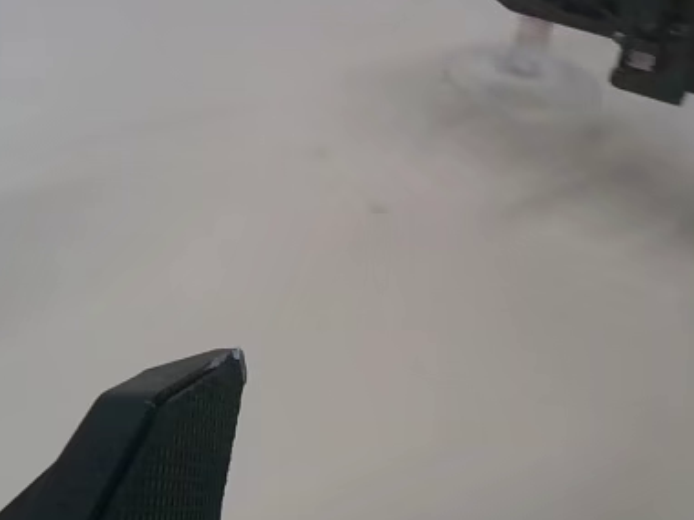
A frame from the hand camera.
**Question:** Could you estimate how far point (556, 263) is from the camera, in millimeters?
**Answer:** 270

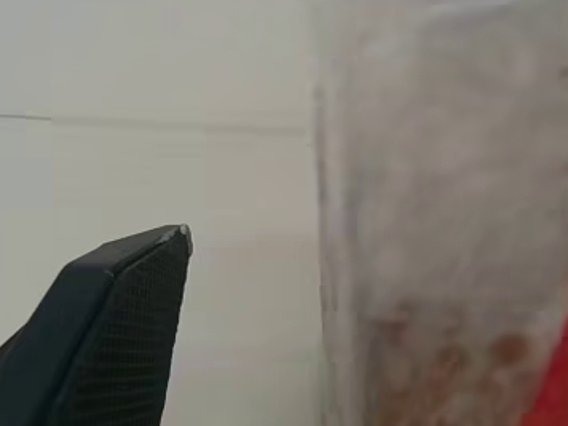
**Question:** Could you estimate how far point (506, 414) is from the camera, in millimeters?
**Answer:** 78

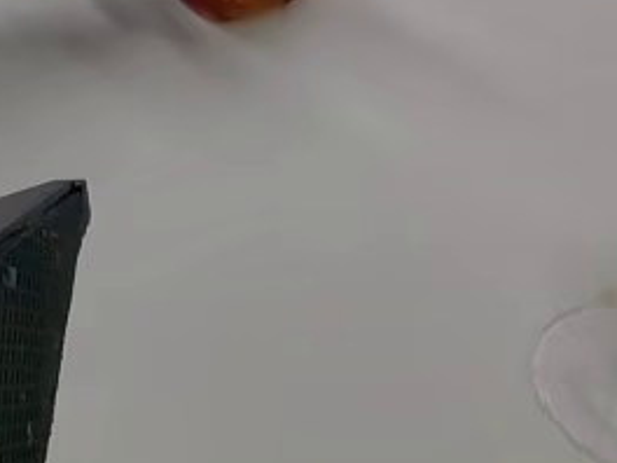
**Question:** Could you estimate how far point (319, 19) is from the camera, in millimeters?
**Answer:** 449

